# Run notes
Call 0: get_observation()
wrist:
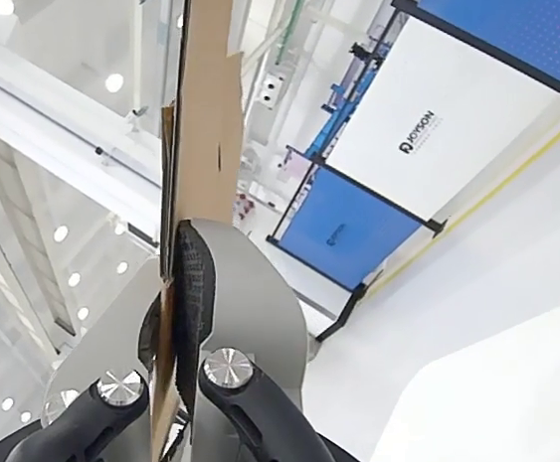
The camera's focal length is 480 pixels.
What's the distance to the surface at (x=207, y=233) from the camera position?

Approx. 4.6in

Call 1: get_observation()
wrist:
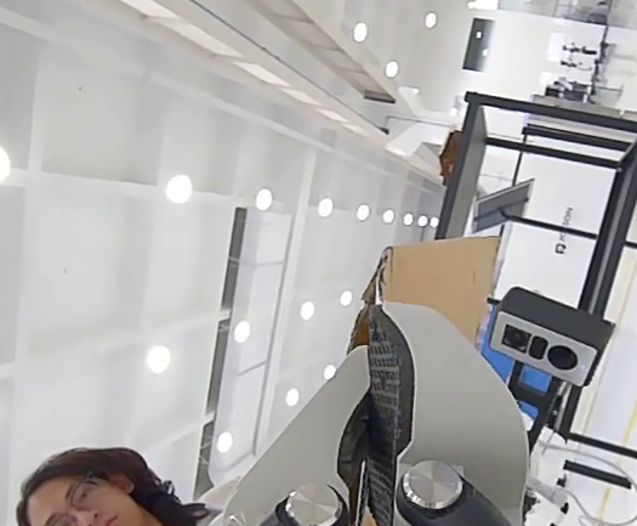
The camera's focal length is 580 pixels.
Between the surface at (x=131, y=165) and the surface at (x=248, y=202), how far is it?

Approx. 47.2in

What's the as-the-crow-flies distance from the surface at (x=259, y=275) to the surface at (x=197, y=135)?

Approx. 54.5in

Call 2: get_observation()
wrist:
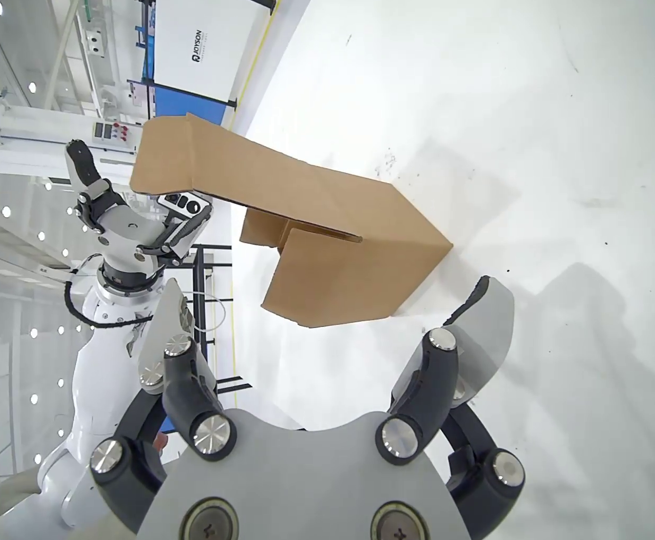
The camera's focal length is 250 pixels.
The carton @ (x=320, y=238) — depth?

Approx. 5.1in

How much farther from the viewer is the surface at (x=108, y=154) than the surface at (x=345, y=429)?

Approx. 113.2in

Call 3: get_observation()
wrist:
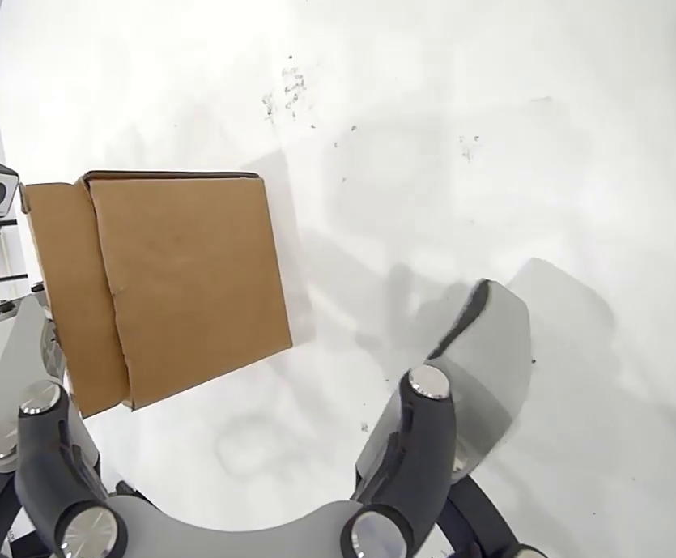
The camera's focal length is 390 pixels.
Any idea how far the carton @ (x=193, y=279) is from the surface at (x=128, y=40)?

Approx. 7.9in

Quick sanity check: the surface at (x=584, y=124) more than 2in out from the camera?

Yes

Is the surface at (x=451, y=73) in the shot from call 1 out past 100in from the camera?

Yes

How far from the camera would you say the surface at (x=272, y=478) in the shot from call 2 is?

Approx. 2.1in

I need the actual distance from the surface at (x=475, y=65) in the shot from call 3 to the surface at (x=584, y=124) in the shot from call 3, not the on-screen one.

Approx. 1.3in

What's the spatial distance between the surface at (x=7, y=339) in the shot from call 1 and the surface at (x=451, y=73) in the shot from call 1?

Approx. 179.5in

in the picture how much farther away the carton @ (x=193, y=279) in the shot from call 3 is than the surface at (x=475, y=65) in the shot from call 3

Approx. 1.1in

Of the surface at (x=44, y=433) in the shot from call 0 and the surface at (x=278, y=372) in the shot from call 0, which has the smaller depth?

The surface at (x=44, y=433) in the shot from call 0

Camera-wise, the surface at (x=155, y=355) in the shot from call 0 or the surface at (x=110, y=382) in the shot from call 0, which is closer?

The surface at (x=110, y=382) in the shot from call 0

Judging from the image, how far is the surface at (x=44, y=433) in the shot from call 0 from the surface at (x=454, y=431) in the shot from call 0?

Approx. 20.1in

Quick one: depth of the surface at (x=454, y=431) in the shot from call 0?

Approx. 19.9in

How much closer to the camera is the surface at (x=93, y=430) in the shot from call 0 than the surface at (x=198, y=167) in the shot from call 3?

5.3in

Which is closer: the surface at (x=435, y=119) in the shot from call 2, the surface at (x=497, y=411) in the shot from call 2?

The surface at (x=497, y=411) in the shot from call 2

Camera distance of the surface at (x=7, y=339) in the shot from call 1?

Approx. 148.7in

